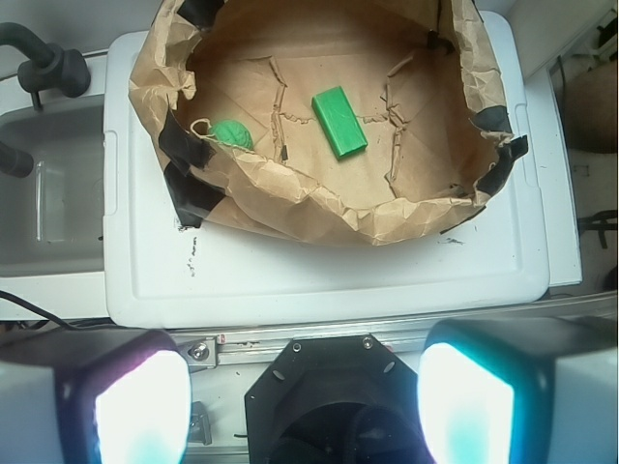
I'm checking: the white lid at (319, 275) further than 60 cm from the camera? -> Nope
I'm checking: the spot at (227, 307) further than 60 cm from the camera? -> Nope
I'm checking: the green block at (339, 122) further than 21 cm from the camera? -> Yep
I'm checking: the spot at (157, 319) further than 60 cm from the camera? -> Nope
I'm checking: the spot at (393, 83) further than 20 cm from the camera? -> Yep
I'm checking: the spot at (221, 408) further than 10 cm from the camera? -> Yep
